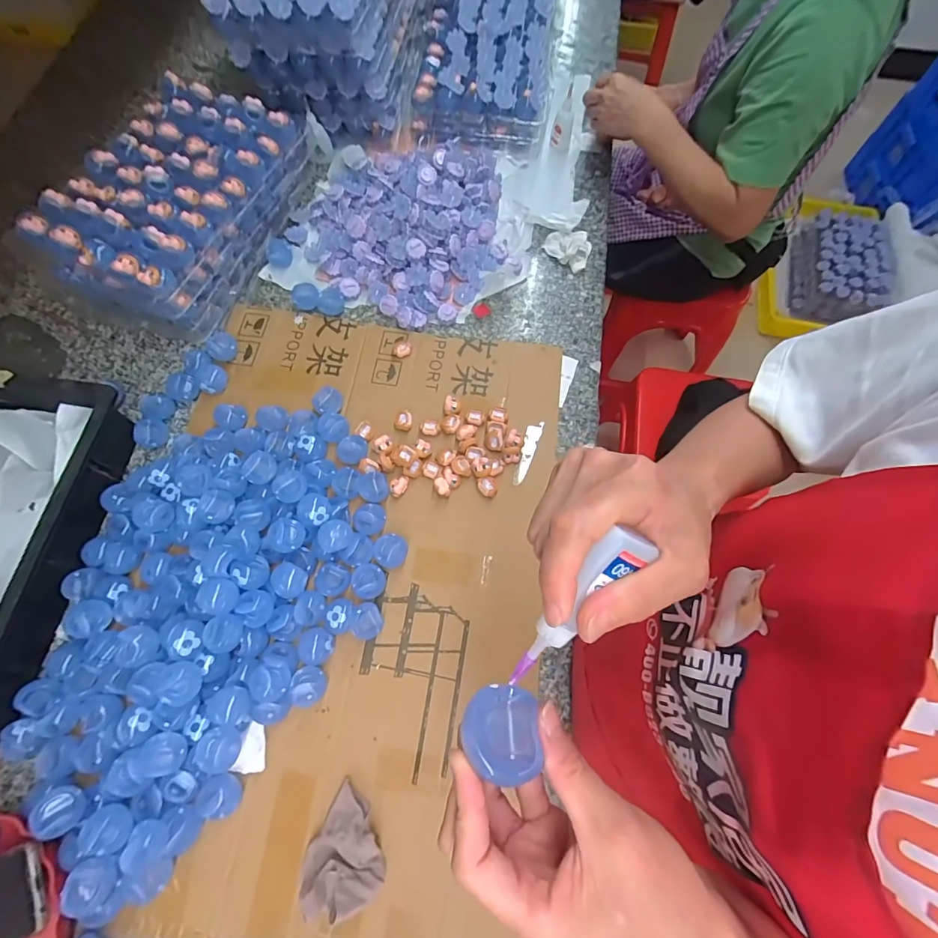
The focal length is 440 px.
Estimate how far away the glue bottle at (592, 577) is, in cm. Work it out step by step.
Edges: (507, 683), (653, 544)
True size ≈ 9.1 cm
Size in pixels = sqrt((653 - 507)^2 + (683 - 544)^2) = 202 px
Depth = focal length * true size / size in pixels = 440 * 9.1 / 202 = 19.8 cm
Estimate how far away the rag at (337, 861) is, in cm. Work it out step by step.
Edges: (348, 777), (315, 922)
True size ≈ 15.5 cm
Size in pixels = sqrt((348 - 315)^2 + (922 - 777)^2) = 149 px
Depth = focal length * true size / size in pixels = 440 * 15.5 / 149 = 45.8 cm
